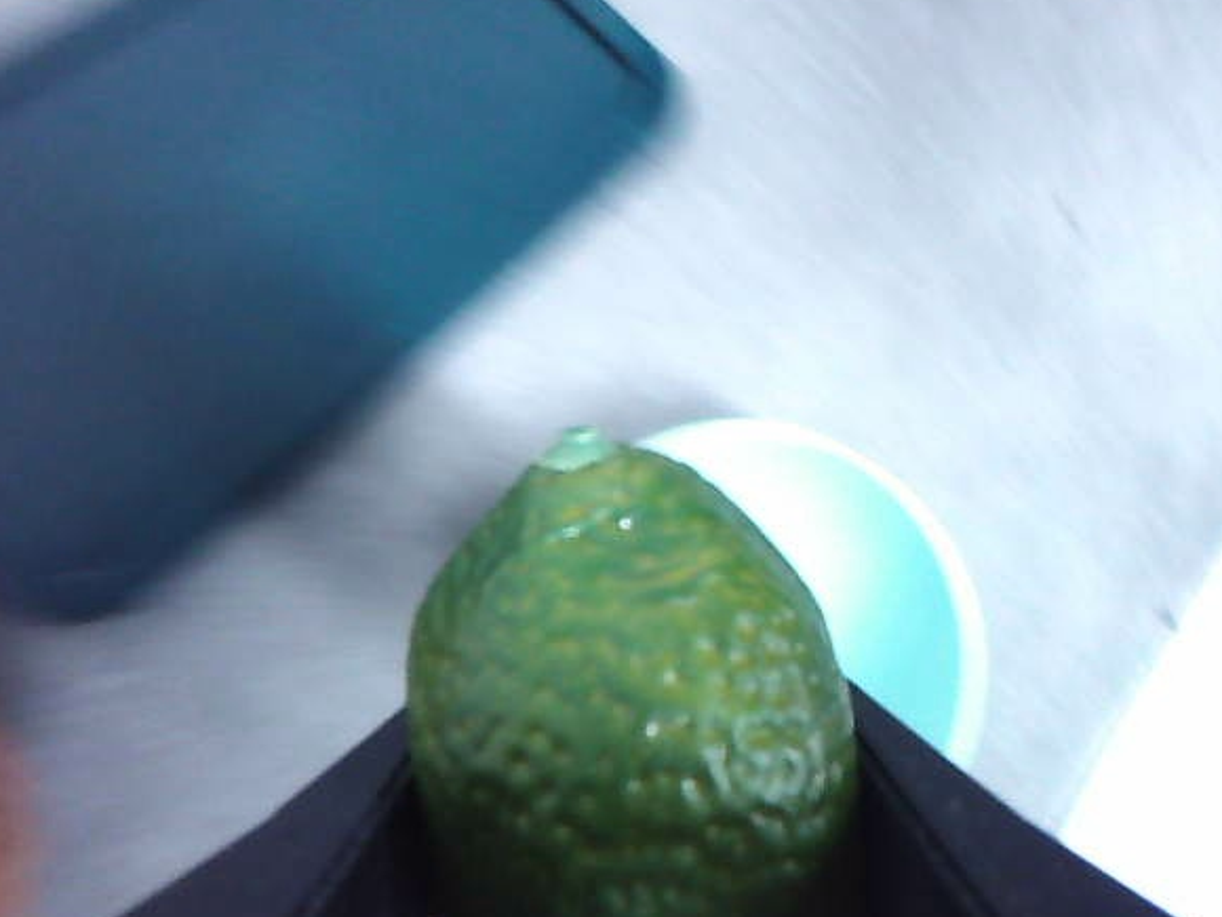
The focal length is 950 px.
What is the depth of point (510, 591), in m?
0.091
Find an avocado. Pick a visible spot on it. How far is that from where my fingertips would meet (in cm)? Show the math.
Where the fingertips would meet: at (653, 705), depth ≈ 12.3 cm
Avocado: at (631, 728), depth ≈ 8.1 cm
Ahead = object depth − fingertip depth = 8.1 − 12.3 = -4.2 cm
Right of the fingertips ≈ -0.2 cm
Down from the fingertips ≈ -0.8 cm
Distance = √(ahead² + right² + down²) = √((-4.2)² + (-0.2)² + (-0.8)²) = 4.3 cm
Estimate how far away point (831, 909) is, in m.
0.090
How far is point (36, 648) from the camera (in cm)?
26.0
